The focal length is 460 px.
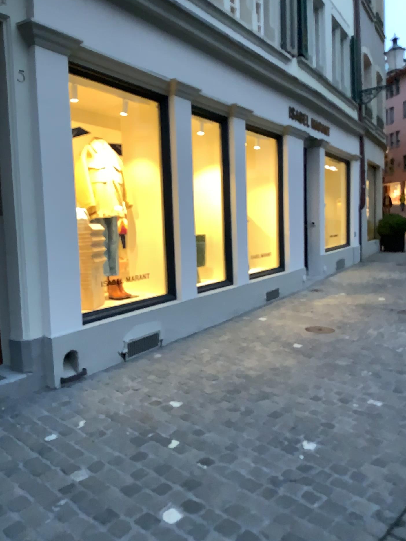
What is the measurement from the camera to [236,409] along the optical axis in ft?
10.3

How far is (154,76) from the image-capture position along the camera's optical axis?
14.7ft

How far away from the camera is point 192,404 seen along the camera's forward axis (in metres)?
3.21

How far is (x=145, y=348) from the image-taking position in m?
4.51

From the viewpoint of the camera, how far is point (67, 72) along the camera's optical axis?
3.76 metres

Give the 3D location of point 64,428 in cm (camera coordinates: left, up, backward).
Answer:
(87, -99, -288)

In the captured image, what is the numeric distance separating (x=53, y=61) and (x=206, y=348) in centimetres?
286

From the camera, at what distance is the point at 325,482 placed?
2271mm

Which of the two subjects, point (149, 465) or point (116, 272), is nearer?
point (149, 465)

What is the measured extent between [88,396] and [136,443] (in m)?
0.85

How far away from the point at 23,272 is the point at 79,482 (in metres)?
1.75

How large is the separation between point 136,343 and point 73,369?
795 mm

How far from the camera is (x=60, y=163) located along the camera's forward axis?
3.56m

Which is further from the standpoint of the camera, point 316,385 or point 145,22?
point 145,22

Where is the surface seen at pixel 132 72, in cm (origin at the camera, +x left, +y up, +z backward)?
(66, 185, -422)

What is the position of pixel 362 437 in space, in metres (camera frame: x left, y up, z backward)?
(-0.94, -0.98, -2.70)

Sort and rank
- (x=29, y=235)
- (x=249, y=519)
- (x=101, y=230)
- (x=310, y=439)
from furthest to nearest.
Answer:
(x=101, y=230)
(x=29, y=235)
(x=310, y=439)
(x=249, y=519)

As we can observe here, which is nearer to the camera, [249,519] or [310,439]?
[249,519]

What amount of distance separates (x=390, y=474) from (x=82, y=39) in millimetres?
3724

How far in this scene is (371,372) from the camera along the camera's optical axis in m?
3.74

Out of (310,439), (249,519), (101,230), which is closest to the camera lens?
(249,519)

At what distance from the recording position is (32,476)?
2383 mm

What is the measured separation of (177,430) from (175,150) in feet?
10.2
